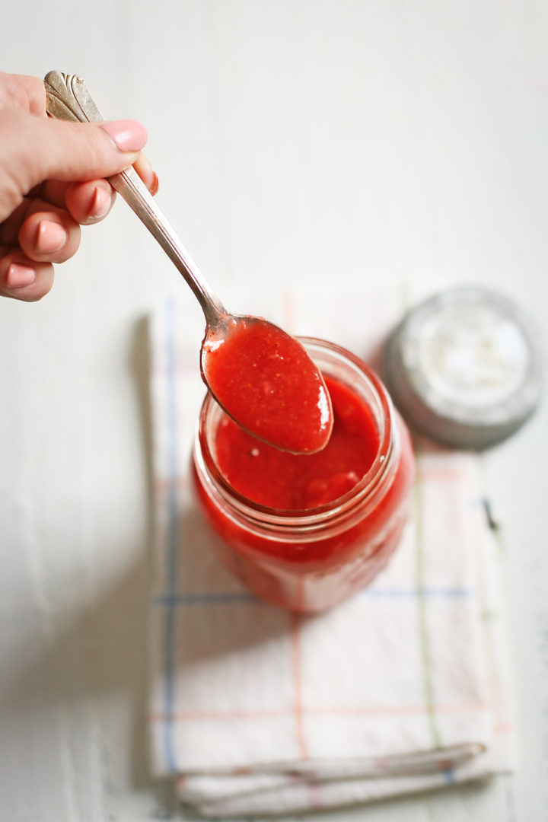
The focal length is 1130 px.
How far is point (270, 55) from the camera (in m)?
0.58
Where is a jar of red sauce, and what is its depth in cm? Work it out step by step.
Position in the image: (326, 498)
Edge pixels: (249, 587), (380, 380)
Size in pixels = sqrt((380 - 249)^2 + (587 - 380)^2) = 245 px
True size ≈ 9.1 cm
Depth = focal length * true size / size in pixels = 1130 * 9.1 / 245 = 42.0 cm
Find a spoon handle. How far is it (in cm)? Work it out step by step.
Position in the image: (130, 187)
Edge pixels: (51, 71), (218, 316)
Size in pixels = sqrt((218 - 51)^2 + (316 - 71)^2) = 297 px
True size ≈ 10.8 cm
Depth = focal length * true size / size in pixels = 1130 * 10.8 / 297 = 41.1 cm
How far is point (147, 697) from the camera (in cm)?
48.7
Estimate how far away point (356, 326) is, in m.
0.52
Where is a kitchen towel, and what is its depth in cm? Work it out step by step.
Position in the image: (342, 659)
Edge pixels: (248, 297), (359, 799)
Size in pixels = sqrt((359 - 248)^2 + (799 - 297)^2) = 514 px
True size ≈ 21.8 cm
Depth = focal length * true size / size in pixels = 1130 * 21.8 / 514 = 47.9 cm
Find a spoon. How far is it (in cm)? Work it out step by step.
Position in the image: (228, 341)
Edge pixels: (51, 71), (313, 450)
Size in pixels = sqrt((313 - 51)^2 + (450 - 71)^2) = 461 px
True size ≈ 16.5 cm
Depth = focal length * true size / size in pixels = 1130 * 16.5 / 461 = 40.4 cm
